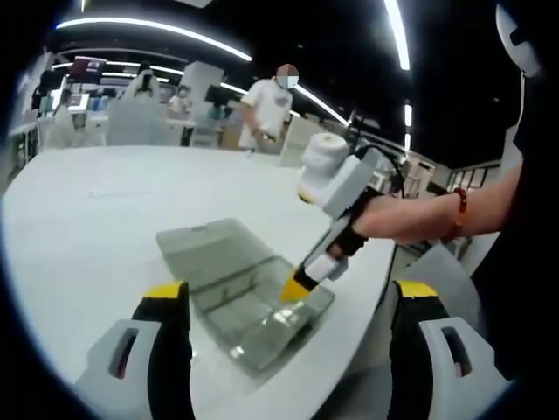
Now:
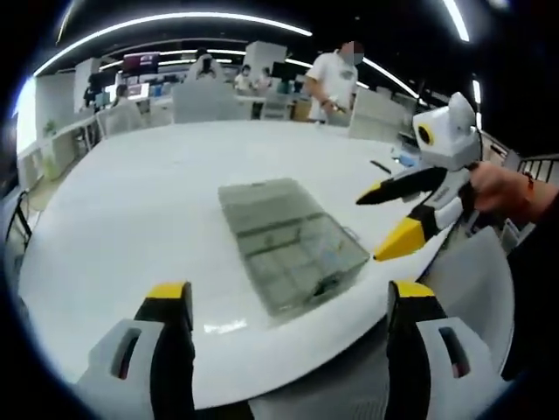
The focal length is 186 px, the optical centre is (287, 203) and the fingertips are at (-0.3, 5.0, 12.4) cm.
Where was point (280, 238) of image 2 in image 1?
[235, 288]
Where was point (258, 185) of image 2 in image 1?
[200, 228]
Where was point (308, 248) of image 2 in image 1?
[266, 295]
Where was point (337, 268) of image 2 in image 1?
[308, 312]
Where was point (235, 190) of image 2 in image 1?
[175, 235]
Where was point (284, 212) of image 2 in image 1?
[234, 258]
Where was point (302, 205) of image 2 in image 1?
[253, 249]
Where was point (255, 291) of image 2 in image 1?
[224, 352]
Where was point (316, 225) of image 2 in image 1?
[270, 270]
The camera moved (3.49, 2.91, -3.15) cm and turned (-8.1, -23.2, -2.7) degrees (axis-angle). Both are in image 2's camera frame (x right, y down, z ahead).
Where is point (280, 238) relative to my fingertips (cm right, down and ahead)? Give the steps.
In image 1: (235, 288)
Lens distortion: too large to triangulate
Depth by eye ≈ 29.2 cm
Right of the camera = (x − centre x) × depth / focal length = (280 − 287) × 29.2 / 186 = -1.1 cm
Down from the camera = (y − centre y) × depth / focal length = (238 − 203) × 29.2 / 186 = 5.5 cm
Offset = (right, down, depth) − fingertips = (-1.1, 5.5, 29.2) − (-0.3, 5.0, 12.4) = (-0.8, 0.5, 16.8) cm
Between the fingers? no
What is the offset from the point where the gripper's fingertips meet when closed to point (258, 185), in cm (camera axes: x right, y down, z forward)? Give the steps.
In image 1: (200, 228)
Lens distortion: too large to triangulate
Depth by eye ≈ 36.5 cm
Right of the camera = (x − centre x) × depth / focal length = (258 − 287) × 36.5 / 186 = -5.7 cm
Down from the camera = (y − centre y) × depth / focal length = (185 − 203) × 36.5 / 186 = -3.5 cm
Offset = (right, down, depth) − fingertips = (-5.7, -3.5, 36.5) − (-0.3, 5.0, 12.4) = (-5.4, -8.5, 24.1) cm
Between the fingers? no
